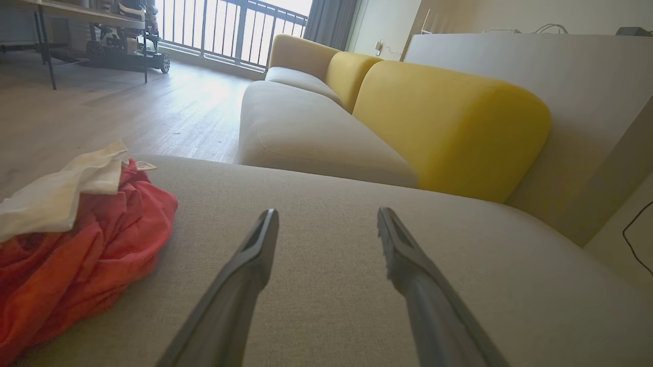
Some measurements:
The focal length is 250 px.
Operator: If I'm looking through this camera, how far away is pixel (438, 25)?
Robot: About 1708 mm.
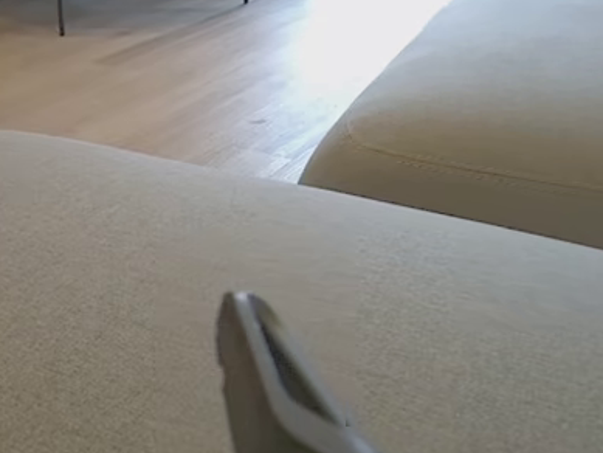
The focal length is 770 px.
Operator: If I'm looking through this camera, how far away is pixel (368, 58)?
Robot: About 2136 mm.
